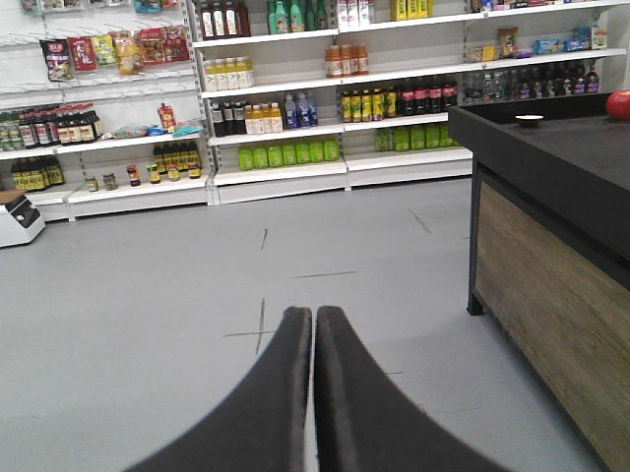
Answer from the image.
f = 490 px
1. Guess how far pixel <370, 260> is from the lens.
228 cm
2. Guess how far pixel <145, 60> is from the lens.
325 cm
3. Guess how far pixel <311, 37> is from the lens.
328 cm
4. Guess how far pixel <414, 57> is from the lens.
339 cm
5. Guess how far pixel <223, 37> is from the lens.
300 cm
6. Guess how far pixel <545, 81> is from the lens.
321 cm
